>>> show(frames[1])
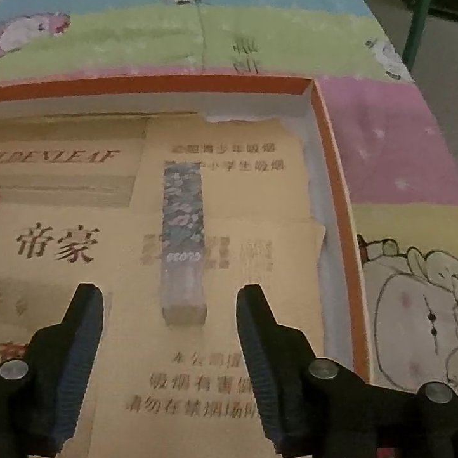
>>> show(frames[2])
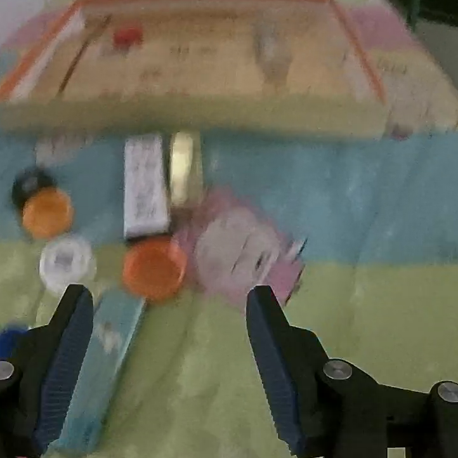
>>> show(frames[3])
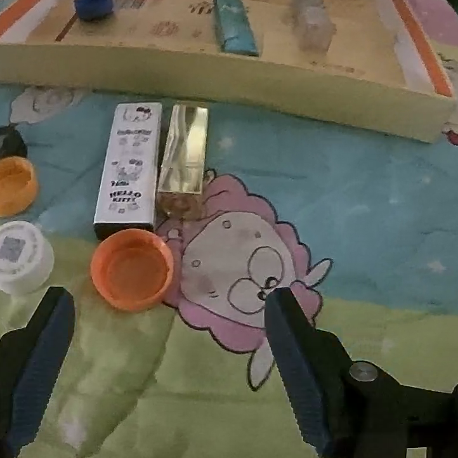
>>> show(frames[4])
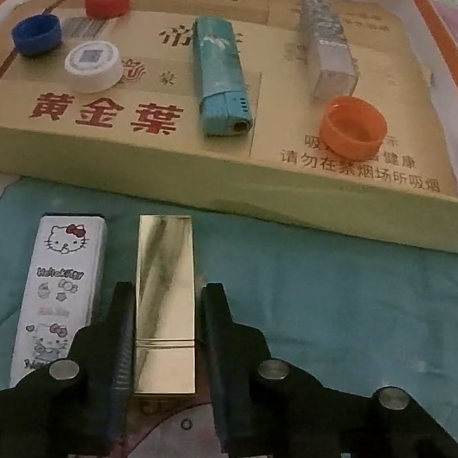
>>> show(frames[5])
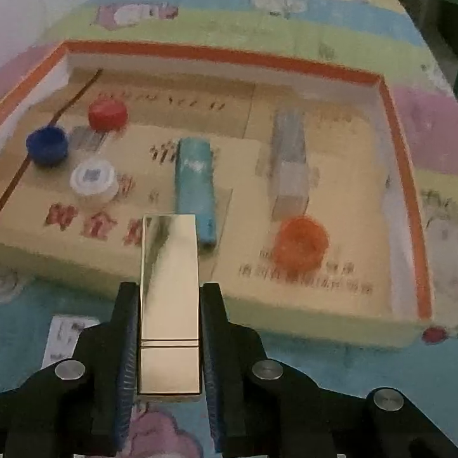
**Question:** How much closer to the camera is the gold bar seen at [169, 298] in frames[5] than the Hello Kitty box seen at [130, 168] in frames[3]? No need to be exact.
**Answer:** 6 cm

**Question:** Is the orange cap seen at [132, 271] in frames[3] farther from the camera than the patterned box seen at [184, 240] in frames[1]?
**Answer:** Nope

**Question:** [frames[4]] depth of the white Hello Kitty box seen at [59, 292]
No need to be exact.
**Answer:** Around 12 cm

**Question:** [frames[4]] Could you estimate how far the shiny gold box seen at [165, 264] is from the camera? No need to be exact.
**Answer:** Around 12 cm

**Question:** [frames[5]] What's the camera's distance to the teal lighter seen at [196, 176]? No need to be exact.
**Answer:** Around 24 cm

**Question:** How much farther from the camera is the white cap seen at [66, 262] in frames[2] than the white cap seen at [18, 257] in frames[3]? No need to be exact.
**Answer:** 5 cm

